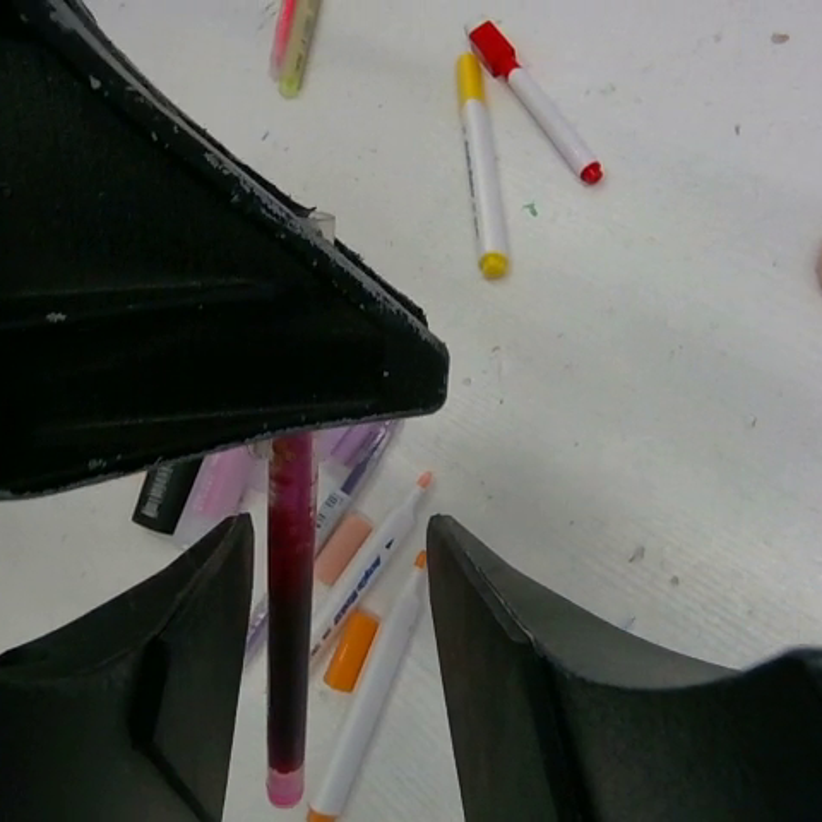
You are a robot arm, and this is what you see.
Operator: Q: how far are the fingertips from the orange cap at pixel (358,632)?
Robot: 5.5 inches.
Operator: Q: how far are the fingertips from the pen at pixel (492,47)?
Robot: 10.8 inches.
